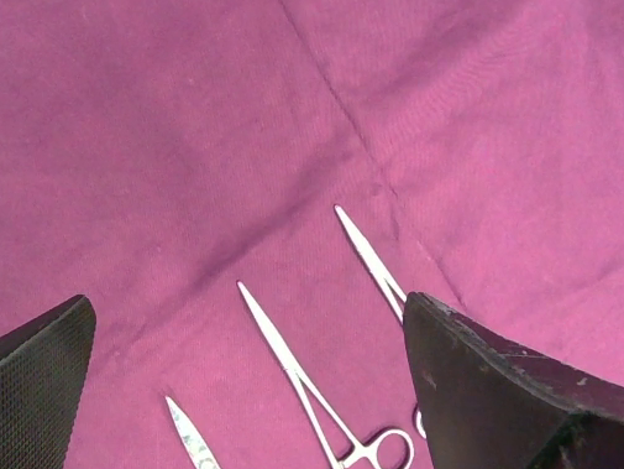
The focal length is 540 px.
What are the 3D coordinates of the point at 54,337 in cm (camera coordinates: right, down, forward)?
(-5.7, 2.3, 11.2)

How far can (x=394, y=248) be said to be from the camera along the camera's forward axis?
31.3 cm

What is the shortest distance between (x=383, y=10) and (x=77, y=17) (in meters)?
0.16

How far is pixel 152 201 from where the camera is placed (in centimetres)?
25.5

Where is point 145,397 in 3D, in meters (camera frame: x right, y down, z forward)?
(-0.084, 0.082, 0.261)

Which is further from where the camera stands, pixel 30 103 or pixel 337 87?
pixel 337 87

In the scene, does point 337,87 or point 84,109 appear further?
point 337,87

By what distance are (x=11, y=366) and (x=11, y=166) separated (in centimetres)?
16.8

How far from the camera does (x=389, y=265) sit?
12.28 inches

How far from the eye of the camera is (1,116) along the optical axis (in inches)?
8.83

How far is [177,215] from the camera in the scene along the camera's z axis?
26.0 cm

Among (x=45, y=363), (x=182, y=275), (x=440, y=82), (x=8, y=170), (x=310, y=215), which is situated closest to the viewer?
(x=45, y=363)

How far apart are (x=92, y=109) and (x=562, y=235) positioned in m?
0.30

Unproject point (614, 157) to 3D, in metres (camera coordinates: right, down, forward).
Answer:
(0.197, -0.050, 0.375)

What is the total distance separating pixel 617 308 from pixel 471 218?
0.14 meters

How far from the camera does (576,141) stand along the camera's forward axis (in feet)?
1.18

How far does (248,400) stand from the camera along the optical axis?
11.17 inches

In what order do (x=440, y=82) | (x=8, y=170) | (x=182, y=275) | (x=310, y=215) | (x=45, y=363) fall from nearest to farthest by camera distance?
1. (x=45, y=363)
2. (x=8, y=170)
3. (x=182, y=275)
4. (x=310, y=215)
5. (x=440, y=82)

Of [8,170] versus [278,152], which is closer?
[8,170]

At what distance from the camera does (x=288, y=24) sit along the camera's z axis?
0.904ft

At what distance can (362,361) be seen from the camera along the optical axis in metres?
0.31

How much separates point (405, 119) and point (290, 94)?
0.07m

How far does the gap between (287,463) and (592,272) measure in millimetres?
237
